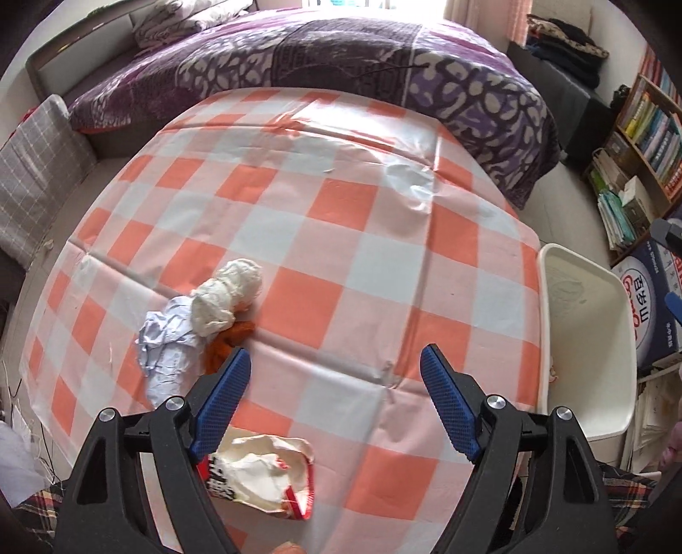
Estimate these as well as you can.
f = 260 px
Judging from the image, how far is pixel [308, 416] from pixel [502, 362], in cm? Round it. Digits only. 16
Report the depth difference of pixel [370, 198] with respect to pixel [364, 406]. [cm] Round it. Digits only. 7
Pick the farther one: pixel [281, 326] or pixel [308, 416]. pixel [281, 326]
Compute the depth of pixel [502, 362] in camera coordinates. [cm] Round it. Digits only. 18
